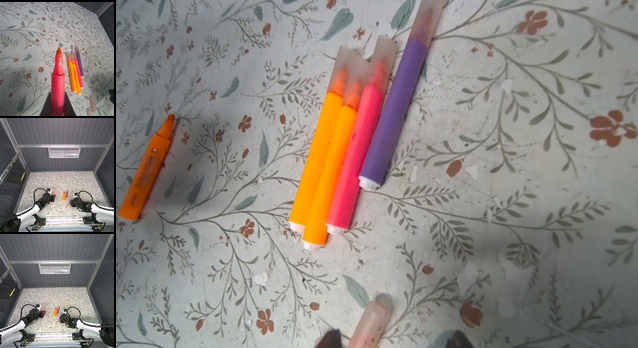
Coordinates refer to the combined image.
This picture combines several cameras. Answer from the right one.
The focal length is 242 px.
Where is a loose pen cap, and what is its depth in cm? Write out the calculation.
Location: (366, 334)
Endpoints: (356, 326), (380, 338)
Apparent size = √((380 - 356)² + (338 - 326)²) = 27 px
Physical size ≈ 1.6 cm
Distance from the camera = focal length × physical size / apparent size = 242 × 1.6 / 27 = 14.3 cm
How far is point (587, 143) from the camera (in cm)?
12.5
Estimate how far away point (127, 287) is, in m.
0.263
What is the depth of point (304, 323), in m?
0.172
